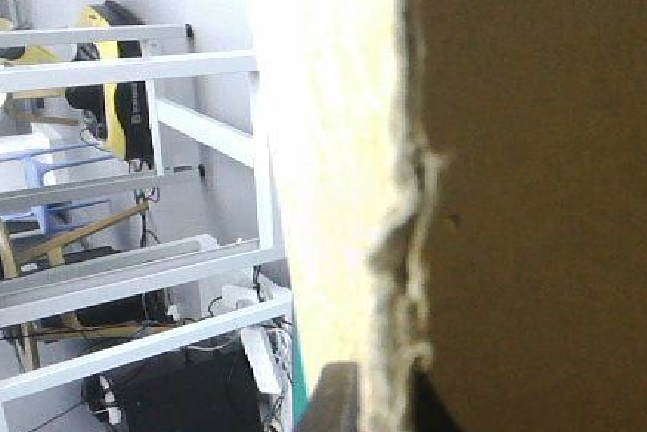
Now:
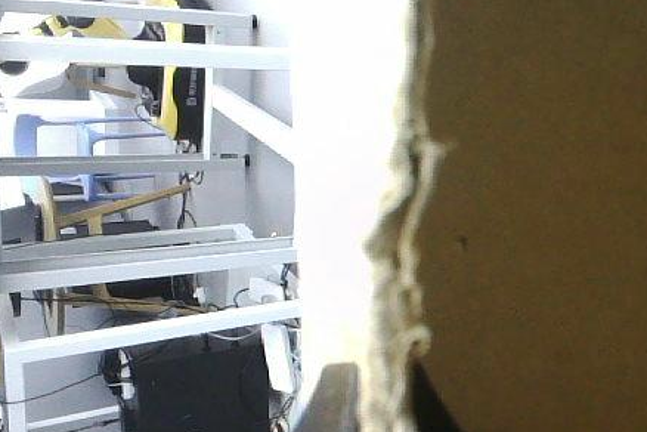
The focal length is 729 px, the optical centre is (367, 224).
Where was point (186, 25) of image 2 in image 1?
[120, 43]
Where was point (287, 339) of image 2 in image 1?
[267, 340]
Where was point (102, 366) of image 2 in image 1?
[84, 394]
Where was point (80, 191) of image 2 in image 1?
[35, 226]
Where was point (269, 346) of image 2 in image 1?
[250, 350]
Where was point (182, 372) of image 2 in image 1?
[166, 388]
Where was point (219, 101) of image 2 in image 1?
[164, 114]
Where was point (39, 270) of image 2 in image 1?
[4, 306]
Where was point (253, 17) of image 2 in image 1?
[187, 26]
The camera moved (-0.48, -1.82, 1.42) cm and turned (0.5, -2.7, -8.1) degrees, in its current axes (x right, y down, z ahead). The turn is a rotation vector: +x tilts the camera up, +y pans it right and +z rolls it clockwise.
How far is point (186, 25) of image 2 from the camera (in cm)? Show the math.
In image 1: (120, 43)
Lens distortion: small
With the camera's turn undone = (120, 43) rotated by (-0.5, 2.7, 8.1) degrees = (185, 22)
Disparity in y = 22 - 25 = -3 px, too small to triangulate
Depth: about 358.2 cm
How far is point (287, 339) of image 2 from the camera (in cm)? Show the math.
In image 1: (267, 340)
Lens distortion: small
With the camera's turn undone = (267, 340) rotated by (-0.5, 2.7, 8.1) degrees = (286, 333)
Disparity in y = 333 - 339 = -6 px, too small to triangulate
Depth: about 283.6 cm
